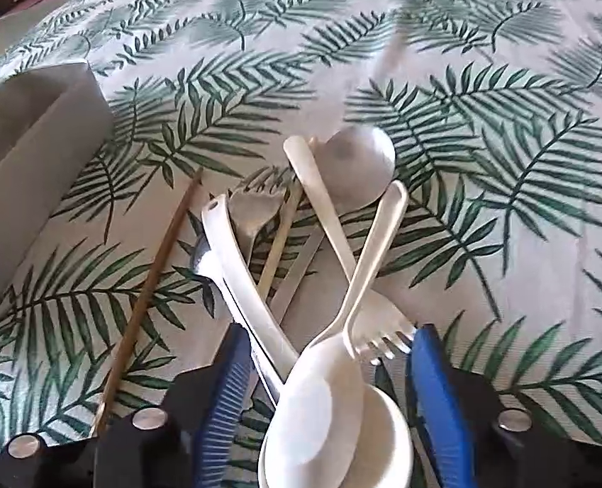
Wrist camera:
Query: Is the gap between the camera and the spot at pixel (256, 416) smaller than 30 cm? (Y/N)
Result: Y
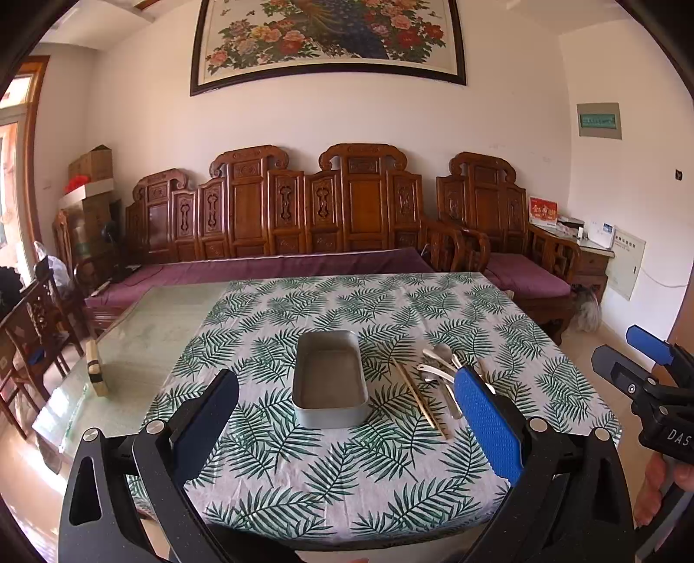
Query: Is the gap between the camera and the spot at pixel (330, 390) smaller than 80 cm? (Y/N)
Result: Y
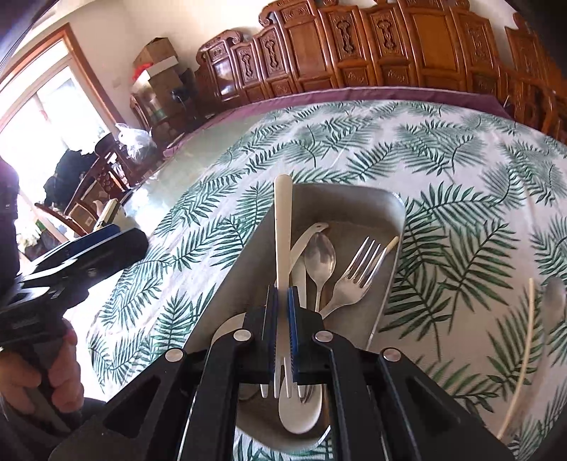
Query: Is the gap between the camera and the spot at pixel (319, 333) smaller than 10 cm? (Y/N)
Result: Y
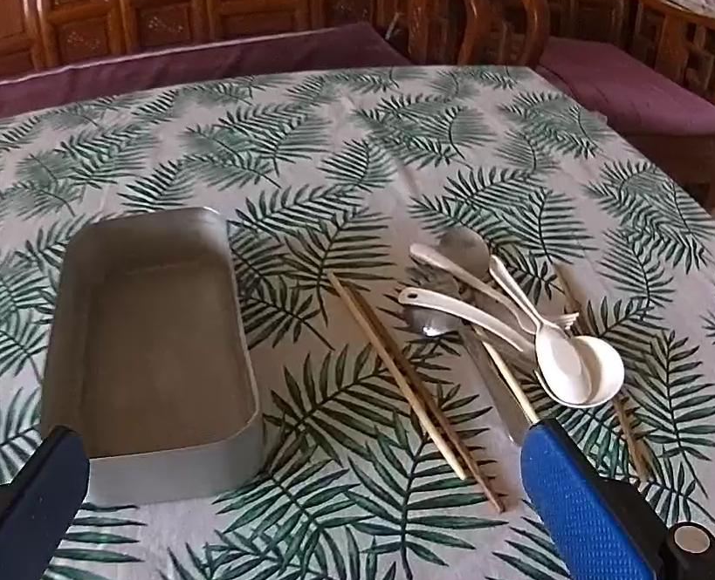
Query: Is the gap between the camera and the spot at pixel (677, 491) smaller than 60 cm? (Y/N)
Result: Y
